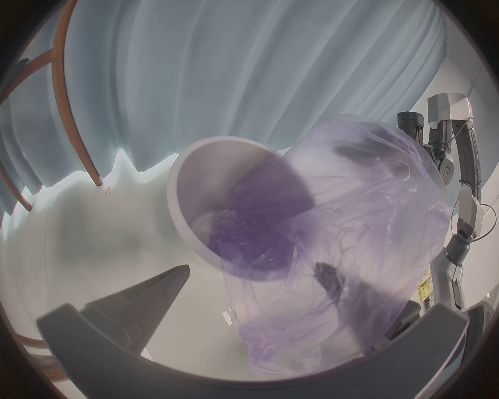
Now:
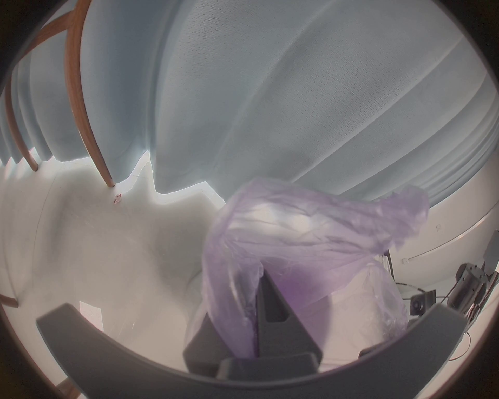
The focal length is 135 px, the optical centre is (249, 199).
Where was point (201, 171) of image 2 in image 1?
[167, 140]
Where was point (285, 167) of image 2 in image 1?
[222, 100]
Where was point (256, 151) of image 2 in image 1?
[199, 102]
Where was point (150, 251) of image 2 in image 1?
[147, 217]
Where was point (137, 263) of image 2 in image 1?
[138, 231]
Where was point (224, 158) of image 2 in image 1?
[181, 121]
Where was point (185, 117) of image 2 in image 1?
[143, 94]
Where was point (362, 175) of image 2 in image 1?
[289, 90]
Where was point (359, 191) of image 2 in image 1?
[305, 112]
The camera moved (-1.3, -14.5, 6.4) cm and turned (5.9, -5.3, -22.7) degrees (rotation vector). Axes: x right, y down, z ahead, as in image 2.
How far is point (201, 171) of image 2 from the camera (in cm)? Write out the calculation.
Same point in image 1: (167, 140)
Lens distortion: too large to triangulate
Depth ≈ 32.6 cm
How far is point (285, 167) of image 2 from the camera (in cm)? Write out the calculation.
Same point in image 1: (222, 100)
Lens distortion: too large to triangulate
Depth ≈ 22.2 cm
